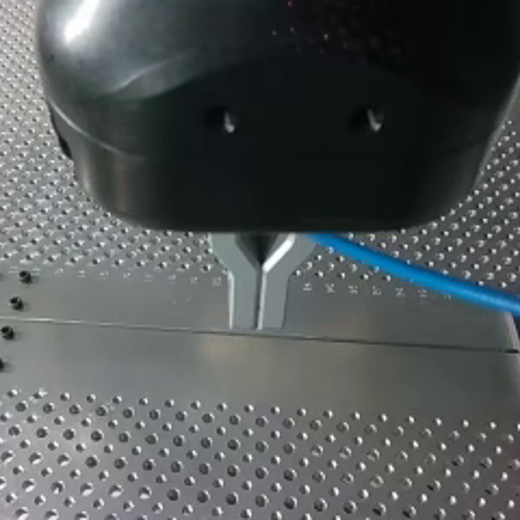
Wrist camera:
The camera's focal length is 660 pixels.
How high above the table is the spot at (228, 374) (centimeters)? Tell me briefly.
It's 0 cm up.
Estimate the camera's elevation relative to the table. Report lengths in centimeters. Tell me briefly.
It's 44 cm up.
